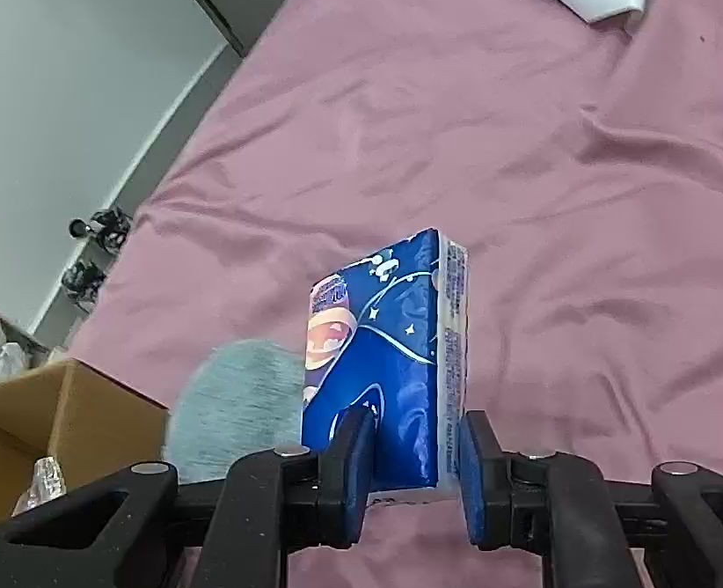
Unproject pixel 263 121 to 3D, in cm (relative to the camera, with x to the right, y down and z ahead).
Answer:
(-7.8, -13.3, 49.6)

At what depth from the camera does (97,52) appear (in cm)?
134.8

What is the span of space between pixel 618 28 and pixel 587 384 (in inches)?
9.21

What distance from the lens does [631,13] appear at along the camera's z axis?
0.347 m

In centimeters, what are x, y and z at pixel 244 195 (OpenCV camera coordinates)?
(-8.3, -6.9, 45.9)

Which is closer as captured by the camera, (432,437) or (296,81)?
(432,437)

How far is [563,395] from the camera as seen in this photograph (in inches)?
9.97

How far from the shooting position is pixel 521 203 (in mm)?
321

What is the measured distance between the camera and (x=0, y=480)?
0.376 m

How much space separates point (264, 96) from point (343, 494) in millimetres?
474

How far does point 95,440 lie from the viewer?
292mm

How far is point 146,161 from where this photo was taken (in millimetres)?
1489

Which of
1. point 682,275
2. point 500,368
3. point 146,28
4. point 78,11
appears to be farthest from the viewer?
point 146,28

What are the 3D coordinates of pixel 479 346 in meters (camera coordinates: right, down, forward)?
(0.052, 0.023, 0.289)

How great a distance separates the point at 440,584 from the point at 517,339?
0.361ft

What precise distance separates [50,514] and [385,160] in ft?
1.122

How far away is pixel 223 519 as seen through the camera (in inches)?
3.06

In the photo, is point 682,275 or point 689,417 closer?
point 689,417

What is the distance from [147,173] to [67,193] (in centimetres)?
21.1

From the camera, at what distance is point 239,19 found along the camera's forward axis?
5.079 ft

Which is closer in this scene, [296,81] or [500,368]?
[500,368]

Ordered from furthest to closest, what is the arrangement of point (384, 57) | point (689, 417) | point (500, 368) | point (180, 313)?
point (384, 57) > point (180, 313) > point (500, 368) > point (689, 417)

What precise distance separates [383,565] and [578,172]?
20.8 cm
